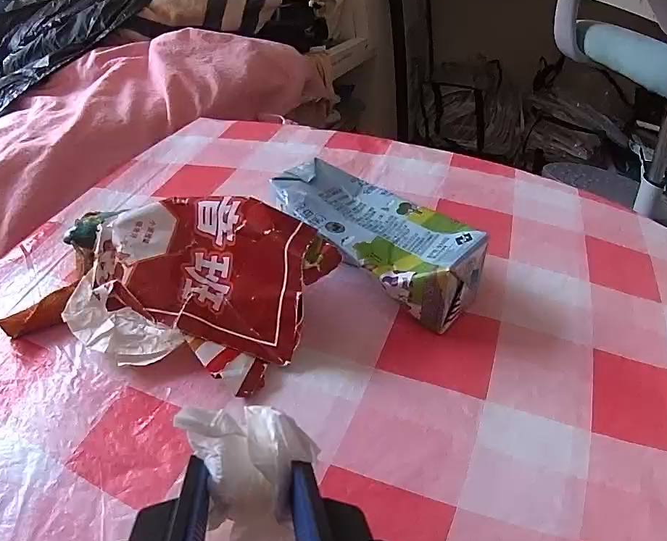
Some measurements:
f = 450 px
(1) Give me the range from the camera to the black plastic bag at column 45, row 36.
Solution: 661 mm
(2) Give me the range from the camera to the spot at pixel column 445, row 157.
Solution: 382 mm
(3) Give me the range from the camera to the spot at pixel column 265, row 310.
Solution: 216 mm
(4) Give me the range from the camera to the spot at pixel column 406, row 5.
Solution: 1125 mm
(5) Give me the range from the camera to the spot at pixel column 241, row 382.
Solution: 200 mm
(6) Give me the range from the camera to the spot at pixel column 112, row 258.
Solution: 225 mm
